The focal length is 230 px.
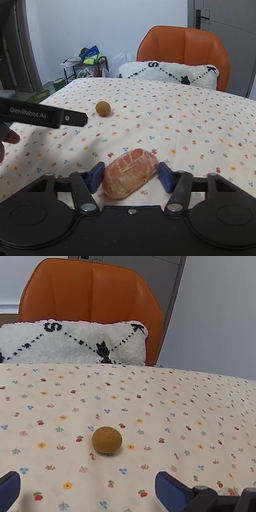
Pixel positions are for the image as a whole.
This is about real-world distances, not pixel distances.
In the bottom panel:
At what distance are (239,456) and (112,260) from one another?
63.59 inches

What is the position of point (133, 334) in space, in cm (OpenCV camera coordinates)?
(2.0, -15.9, 73.4)

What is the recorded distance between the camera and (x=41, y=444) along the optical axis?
0.199 meters

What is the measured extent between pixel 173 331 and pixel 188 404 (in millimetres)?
1642

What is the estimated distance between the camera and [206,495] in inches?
3.47

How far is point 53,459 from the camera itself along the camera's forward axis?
188 millimetres

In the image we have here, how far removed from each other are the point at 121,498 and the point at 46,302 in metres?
0.617

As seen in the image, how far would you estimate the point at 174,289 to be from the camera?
5.886ft

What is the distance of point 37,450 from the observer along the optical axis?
0.628ft

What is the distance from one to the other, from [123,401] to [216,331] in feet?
4.351

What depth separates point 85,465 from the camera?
0.628 feet

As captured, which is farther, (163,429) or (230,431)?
(230,431)

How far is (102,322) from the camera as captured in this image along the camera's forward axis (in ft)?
2.563

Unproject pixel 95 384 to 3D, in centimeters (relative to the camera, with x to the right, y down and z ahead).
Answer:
(-4.3, 0.0, 31.3)

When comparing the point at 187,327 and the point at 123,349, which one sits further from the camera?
the point at 187,327

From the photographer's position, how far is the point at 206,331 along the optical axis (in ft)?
4.951

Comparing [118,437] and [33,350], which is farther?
[33,350]

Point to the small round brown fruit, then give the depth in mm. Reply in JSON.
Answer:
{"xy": [106, 439], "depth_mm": 204}
